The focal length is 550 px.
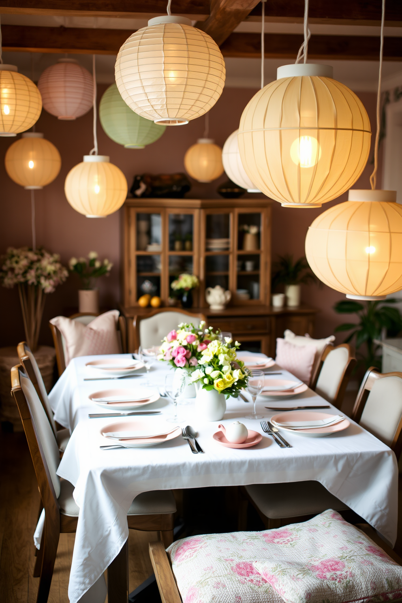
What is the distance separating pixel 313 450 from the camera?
6.23 ft

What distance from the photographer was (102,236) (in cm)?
469

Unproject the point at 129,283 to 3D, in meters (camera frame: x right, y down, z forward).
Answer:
(-0.57, -0.14, 4.38)

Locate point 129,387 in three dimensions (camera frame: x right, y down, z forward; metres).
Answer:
(-0.34, 0.41, 2.64)

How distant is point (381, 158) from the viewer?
506cm

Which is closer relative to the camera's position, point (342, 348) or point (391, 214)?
point (391, 214)

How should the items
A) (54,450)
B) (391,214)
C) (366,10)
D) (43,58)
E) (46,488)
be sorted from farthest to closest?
(43,58) → (366,10) → (54,450) → (46,488) → (391,214)

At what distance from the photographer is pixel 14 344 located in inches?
181

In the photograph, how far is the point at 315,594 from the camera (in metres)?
1.28

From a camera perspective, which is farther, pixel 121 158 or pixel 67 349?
pixel 121 158

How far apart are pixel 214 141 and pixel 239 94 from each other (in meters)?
0.48

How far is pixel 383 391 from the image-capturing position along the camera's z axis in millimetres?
2283

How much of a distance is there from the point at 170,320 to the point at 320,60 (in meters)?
2.16

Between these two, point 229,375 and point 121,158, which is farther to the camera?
point 121,158

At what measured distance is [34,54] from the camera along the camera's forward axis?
3.94m

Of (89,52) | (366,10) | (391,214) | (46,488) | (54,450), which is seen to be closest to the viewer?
(391,214)

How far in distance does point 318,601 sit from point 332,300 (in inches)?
162

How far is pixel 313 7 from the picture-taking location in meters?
2.68

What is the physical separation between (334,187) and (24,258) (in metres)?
3.06

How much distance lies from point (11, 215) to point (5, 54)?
1.22 meters

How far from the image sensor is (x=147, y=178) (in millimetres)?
4375

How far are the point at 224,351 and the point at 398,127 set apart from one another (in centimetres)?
363

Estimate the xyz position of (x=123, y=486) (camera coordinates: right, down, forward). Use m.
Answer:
(-0.25, 0.60, 1.79)
